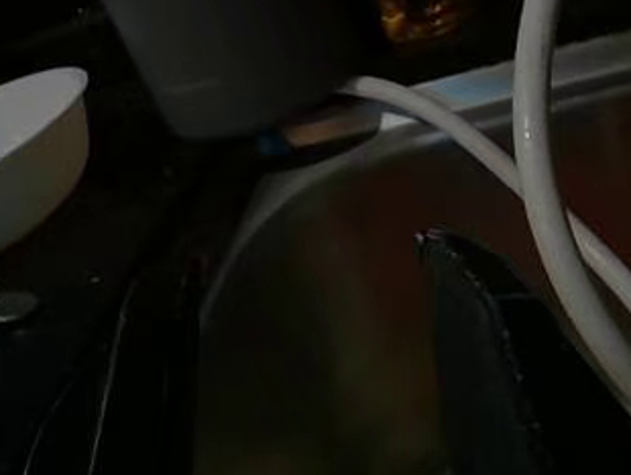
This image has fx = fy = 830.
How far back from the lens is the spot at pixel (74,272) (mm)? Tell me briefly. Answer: Looks like 348 millimetres.
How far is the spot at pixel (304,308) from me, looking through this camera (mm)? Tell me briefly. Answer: The camera is 400 millimetres from the spot at pixel (304,308).
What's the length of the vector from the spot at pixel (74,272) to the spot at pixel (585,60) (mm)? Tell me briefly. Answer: Roughly 248 millimetres.
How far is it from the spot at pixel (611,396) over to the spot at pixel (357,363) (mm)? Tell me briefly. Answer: Straight line: 344 millimetres.
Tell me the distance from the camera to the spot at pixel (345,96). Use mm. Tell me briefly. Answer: 418 millimetres or so.
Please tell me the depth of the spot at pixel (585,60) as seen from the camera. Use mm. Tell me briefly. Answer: 375 millimetres.
